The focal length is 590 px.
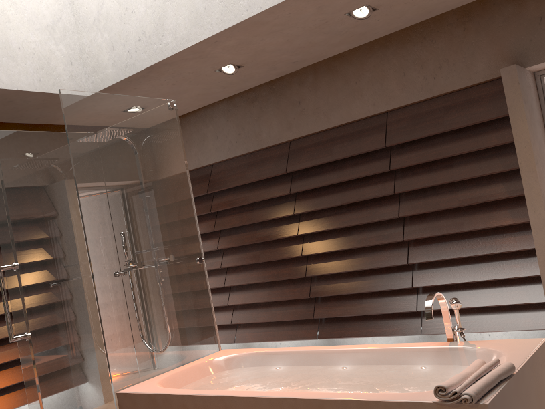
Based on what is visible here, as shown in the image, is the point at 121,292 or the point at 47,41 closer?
the point at 121,292

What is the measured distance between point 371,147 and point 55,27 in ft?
8.55

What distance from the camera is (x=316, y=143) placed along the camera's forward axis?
5.25 m

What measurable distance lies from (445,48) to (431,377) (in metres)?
2.71

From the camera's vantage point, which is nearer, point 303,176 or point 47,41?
point 47,41

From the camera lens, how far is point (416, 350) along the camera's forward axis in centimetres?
300

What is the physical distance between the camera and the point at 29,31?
13.9 feet

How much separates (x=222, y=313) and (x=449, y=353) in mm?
3402

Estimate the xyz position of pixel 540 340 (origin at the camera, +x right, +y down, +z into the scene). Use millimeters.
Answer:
(1208, 614, 2697)

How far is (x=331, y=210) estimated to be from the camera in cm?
519

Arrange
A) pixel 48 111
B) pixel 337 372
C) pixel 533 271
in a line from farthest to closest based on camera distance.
1. pixel 48 111
2. pixel 533 271
3. pixel 337 372

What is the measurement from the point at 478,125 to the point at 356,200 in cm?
111

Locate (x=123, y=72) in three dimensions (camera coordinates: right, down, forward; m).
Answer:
(-1.08, -0.96, 4.30)

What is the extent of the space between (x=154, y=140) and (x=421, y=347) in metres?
2.03

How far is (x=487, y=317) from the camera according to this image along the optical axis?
174 inches

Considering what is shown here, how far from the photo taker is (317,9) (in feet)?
12.1

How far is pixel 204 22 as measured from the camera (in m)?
3.81

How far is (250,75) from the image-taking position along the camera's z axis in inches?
192

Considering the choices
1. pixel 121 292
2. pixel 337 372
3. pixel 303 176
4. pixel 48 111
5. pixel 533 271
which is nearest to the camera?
pixel 337 372

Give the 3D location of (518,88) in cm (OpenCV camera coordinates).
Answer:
(162, -76, 399)

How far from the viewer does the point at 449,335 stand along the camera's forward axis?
119 inches

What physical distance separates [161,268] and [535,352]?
6.93 ft

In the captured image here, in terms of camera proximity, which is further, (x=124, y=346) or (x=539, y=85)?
(x=539, y=85)
